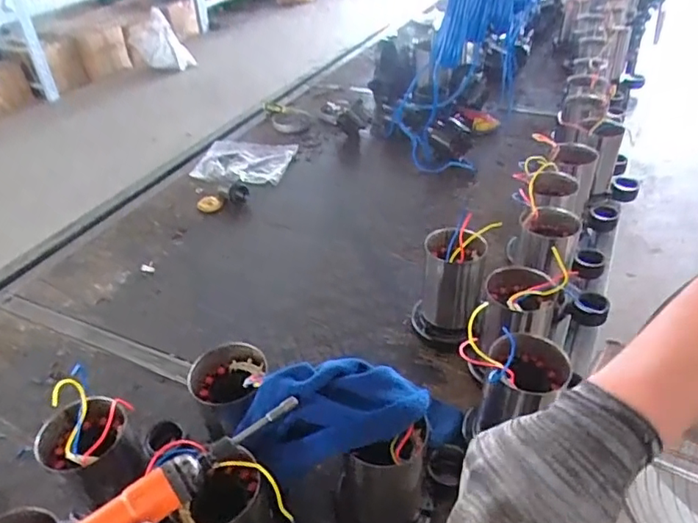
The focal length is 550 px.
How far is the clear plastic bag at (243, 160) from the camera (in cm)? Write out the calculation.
Edges: (189, 175), (298, 145)
Real size: about 29.6 cm
Size in pixels = sqrt((298 - 189)^2 + (175 - 145)^2) = 113 px
Depth = focal length * real size / size in pixels = 550 * 29.6 / 113 = 144.1 cm
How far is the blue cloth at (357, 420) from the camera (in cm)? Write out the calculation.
Edges: (255, 457), (454, 407)
Real size: about 22.4 cm
Size in pixels = sqrt((454 - 255)^2 + (457 - 407)^2) = 205 px
Depth = focal length * real size / size in pixels = 550 * 22.4 / 205 = 60.1 cm
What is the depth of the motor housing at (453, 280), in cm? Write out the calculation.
Edges: (457, 228), (436, 346)
Real size: about 19.3 cm
Size in pixels = sqrt((457 - 436)^2 + (346 - 228)^2) = 120 px
Depth = focal length * real size / size in pixels = 550 * 19.3 / 120 = 88.5 cm
